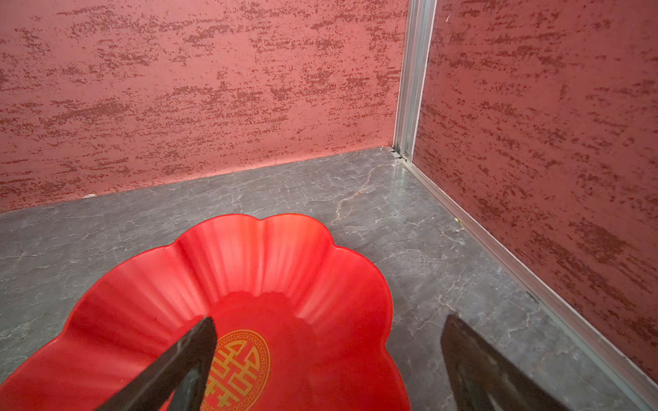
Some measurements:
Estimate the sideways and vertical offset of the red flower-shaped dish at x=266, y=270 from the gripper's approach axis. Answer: 5.9 centimetres to the left, 8.5 centimetres down
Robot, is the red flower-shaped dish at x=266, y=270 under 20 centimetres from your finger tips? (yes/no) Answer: Yes
